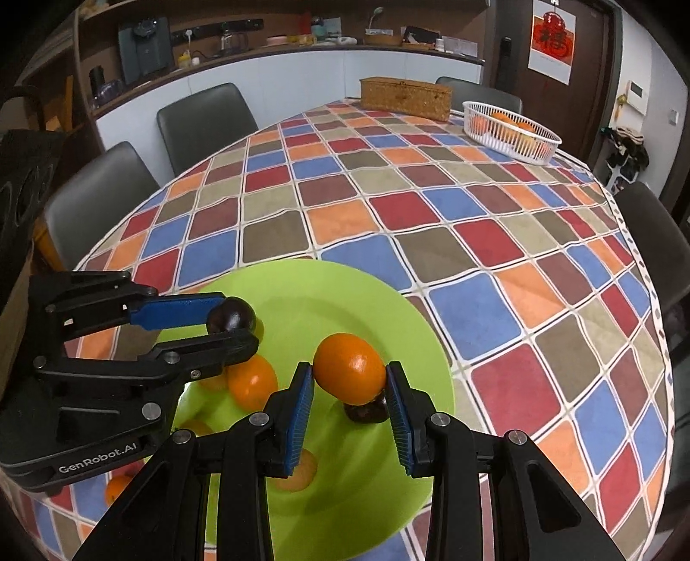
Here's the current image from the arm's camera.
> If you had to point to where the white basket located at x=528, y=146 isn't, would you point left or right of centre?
Left.
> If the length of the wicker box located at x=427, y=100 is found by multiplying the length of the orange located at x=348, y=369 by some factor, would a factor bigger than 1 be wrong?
No.
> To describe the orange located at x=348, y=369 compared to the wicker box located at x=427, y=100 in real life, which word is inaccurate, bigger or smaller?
Bigger.
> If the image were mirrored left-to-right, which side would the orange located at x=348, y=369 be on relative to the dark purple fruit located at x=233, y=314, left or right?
Left.
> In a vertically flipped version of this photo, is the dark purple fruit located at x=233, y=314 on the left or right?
Left.
